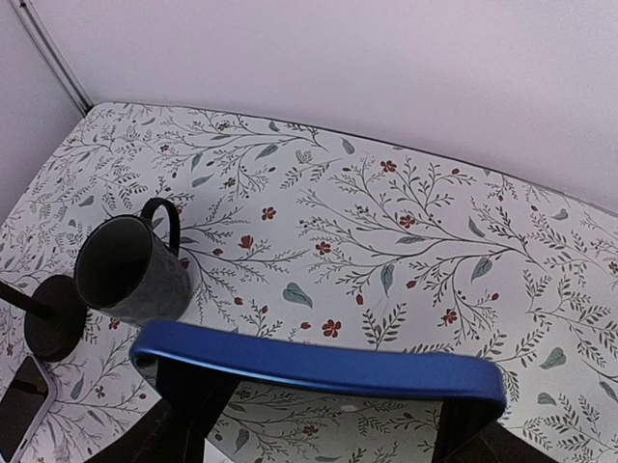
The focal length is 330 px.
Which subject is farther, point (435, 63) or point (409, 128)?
point (409, 128)

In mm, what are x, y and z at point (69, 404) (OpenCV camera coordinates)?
(-267, 194, 261)

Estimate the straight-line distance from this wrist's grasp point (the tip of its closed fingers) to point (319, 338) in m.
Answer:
0.191

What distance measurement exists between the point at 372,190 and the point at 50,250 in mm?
449

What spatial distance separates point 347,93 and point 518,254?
26.2cm

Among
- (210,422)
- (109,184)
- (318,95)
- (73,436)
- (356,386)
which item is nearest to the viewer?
(356,386)

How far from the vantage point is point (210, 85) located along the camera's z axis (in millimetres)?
435

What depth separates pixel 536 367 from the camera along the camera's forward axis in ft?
0.762

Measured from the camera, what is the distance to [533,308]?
0.261 metres

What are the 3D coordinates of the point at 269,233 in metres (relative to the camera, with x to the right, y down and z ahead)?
(-0.042, 0.004, 0.341)

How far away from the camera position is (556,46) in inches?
8.12

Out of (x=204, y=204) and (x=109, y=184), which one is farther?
(x=109, y=184)

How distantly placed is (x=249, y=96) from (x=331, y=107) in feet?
0.398

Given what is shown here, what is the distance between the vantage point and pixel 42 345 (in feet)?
0.934

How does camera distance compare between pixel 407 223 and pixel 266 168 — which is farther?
pixel 266 168

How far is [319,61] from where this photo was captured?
1.116 ft

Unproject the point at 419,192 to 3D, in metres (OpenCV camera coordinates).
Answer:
(0.119, -0.041, 0.343)

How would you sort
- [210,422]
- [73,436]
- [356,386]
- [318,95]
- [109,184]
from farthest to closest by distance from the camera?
[109,184], [318,95], [73,436], [210,422], [356,386]

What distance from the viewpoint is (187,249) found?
0.344 metres

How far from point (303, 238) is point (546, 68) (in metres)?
0.298

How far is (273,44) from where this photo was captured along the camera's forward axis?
34.0cm

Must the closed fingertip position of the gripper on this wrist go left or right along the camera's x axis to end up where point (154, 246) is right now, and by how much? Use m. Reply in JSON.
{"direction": "left", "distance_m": 0.128}

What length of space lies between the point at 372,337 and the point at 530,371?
0.154m

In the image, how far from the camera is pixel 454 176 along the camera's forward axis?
0.350m

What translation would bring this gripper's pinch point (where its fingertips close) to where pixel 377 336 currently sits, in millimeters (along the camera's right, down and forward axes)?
(57, 40, 180)

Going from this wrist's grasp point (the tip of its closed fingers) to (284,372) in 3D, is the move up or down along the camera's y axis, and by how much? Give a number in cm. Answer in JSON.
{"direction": "up", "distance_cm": 3.1}
